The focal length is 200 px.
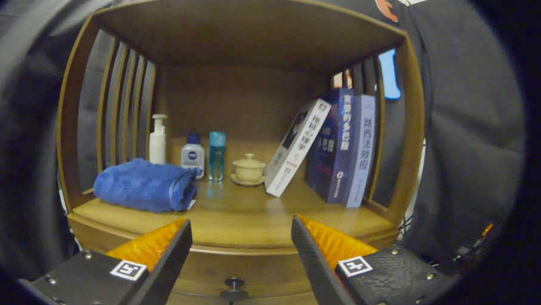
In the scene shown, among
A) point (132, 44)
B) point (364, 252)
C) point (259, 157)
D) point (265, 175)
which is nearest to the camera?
point (364, 252)

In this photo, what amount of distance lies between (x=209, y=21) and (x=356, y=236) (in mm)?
473

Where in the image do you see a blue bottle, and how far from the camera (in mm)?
[217,154], 467 mm

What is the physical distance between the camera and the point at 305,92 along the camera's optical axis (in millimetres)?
574

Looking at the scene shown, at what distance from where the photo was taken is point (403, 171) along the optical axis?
280 millimetres

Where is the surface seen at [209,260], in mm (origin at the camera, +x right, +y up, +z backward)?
(-72, -162, -210)

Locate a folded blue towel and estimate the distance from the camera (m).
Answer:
[145,184], 0.255 m

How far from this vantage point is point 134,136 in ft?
1.28

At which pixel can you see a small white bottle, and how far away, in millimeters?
(193,156), 467 millimeters

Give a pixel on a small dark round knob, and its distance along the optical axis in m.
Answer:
[234,283], 0.214 m

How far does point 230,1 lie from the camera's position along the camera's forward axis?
20.0 cm

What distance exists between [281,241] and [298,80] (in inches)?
20.01

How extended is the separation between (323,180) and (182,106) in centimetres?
44.3

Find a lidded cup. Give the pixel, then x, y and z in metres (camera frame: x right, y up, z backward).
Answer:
(249, 169), at (-0.049, -0.045, -0.458)

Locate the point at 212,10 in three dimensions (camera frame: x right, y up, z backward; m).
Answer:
(-0.081, 0.258, -0.223)

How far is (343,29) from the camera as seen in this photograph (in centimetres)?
26.7

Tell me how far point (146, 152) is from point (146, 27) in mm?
361

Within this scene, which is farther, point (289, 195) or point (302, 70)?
point (302, 70)

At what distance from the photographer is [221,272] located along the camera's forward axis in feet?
0.71

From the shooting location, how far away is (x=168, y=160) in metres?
0.52

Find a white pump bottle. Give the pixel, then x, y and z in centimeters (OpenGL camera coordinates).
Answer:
(158,139), at (-27.8, 3.7, -43.3)

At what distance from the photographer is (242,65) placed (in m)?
0.52

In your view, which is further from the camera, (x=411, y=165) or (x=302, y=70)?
(x=302, y=70)
